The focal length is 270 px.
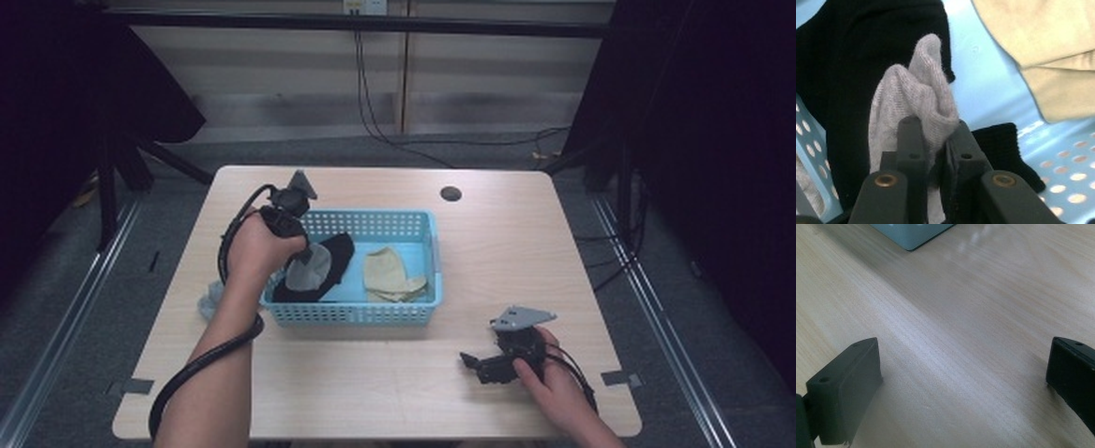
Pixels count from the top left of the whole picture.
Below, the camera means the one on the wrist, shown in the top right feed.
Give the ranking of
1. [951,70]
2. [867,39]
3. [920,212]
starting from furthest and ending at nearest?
[951,70] > [867,39] > [920,212]

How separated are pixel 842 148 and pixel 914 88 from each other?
9.0 cm

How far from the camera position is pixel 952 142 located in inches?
3.57

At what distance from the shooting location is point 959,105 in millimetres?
212

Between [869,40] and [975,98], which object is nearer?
[869,40]

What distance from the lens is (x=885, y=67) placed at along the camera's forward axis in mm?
185

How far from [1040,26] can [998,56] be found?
37mm

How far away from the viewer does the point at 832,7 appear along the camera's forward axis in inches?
6.80

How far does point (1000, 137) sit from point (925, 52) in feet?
0.395

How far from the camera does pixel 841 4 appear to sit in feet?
0.573

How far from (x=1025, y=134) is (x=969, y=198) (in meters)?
0.155

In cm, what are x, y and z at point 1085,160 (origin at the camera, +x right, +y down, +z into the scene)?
(9.1, 3.2, 19.3)

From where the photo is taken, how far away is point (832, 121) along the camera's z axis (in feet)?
0.556

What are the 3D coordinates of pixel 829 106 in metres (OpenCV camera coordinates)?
(-0.077, -0.003, 0.172)

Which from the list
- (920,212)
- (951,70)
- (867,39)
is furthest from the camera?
(951,70)

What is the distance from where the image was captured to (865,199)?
6.2cm

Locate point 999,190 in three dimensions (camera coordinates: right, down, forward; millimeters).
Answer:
(13, 20, 70)

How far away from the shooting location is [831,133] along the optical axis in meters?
0.169

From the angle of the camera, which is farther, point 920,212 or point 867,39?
point 867,39

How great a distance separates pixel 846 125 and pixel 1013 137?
12.2 cm

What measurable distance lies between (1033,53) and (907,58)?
0.310 feet

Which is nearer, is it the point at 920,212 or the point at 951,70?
the point at 920,212

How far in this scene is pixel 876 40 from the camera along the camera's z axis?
177 mm
